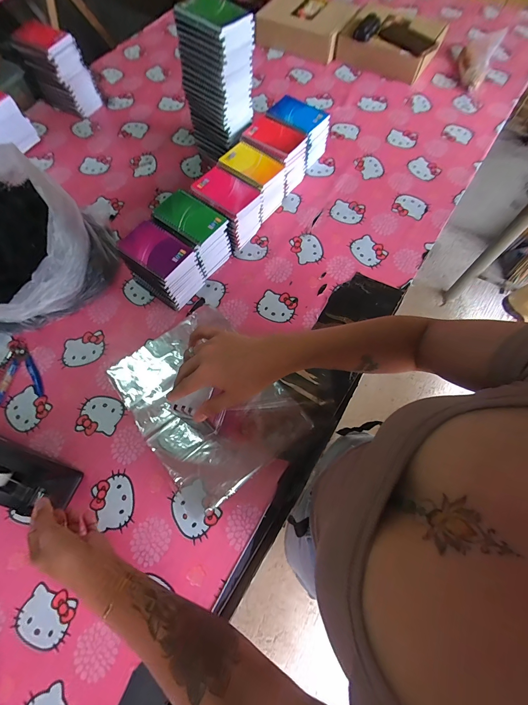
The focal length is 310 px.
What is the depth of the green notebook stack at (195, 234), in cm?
66.5
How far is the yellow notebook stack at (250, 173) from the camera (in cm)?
72.6
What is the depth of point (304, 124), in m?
0.743
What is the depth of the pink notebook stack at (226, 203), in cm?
69.4
